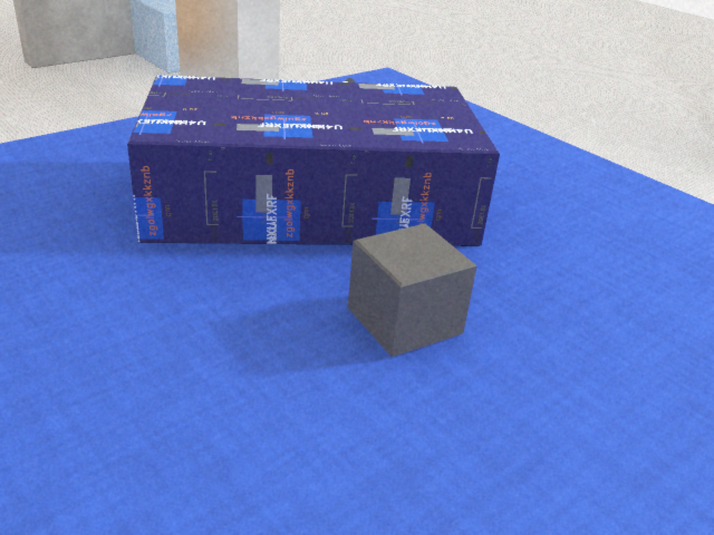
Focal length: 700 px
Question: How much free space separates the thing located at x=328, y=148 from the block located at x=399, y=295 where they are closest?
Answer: 32 mm

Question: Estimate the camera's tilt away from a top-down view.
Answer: 57°

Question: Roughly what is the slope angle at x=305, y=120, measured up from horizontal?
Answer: 0°

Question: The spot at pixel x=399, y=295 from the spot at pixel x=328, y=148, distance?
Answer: 75 mm

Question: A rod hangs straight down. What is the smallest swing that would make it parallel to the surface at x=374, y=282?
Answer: 0°

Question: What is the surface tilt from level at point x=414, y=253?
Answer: 0°

